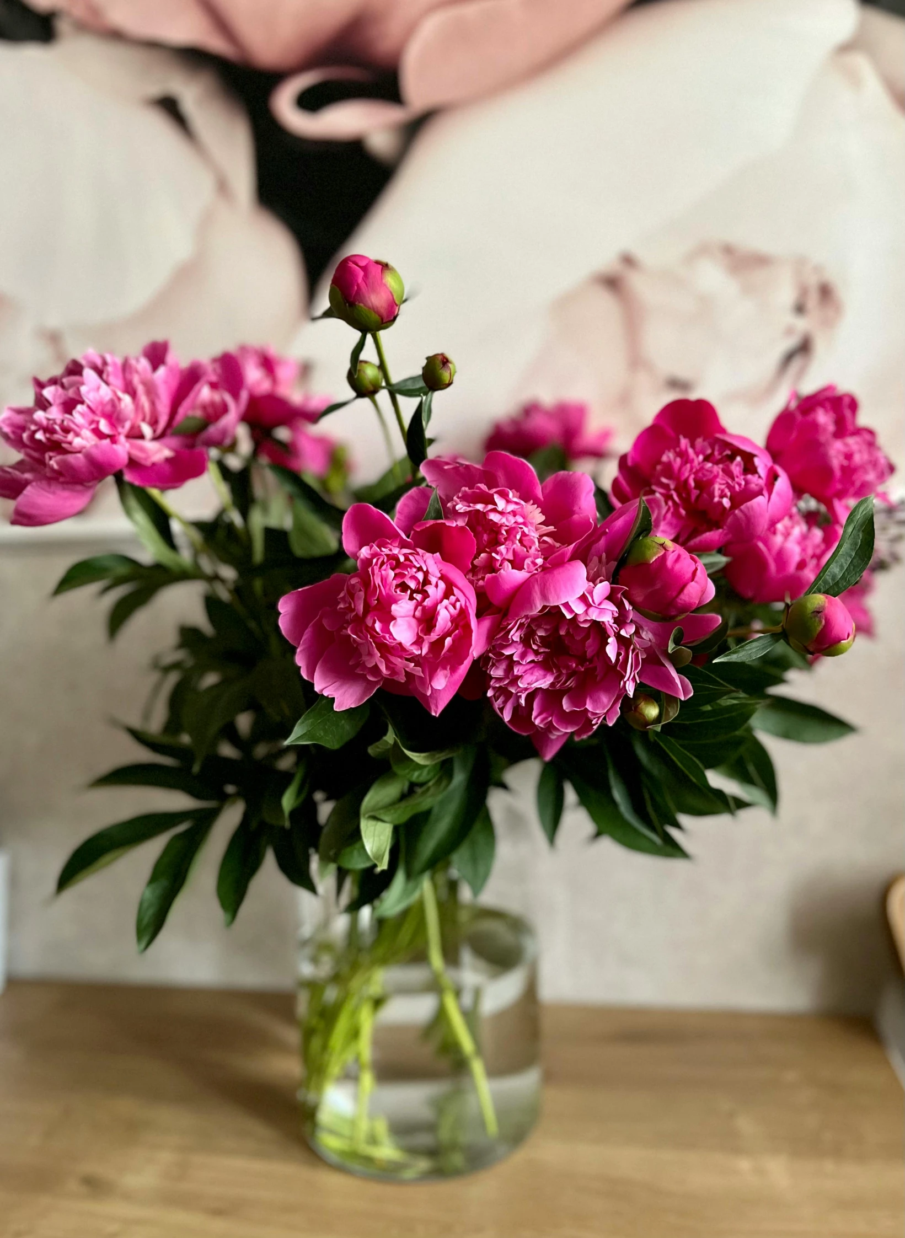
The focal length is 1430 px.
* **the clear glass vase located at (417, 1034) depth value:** 862 mm
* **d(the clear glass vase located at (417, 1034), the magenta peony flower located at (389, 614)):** 354 mm
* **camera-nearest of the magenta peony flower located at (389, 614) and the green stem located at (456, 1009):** The magenta peony flower
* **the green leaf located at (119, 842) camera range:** 790 mm
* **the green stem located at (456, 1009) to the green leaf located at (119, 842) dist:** 227 mm
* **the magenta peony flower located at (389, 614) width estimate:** 95 mm
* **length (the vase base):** 139 mm
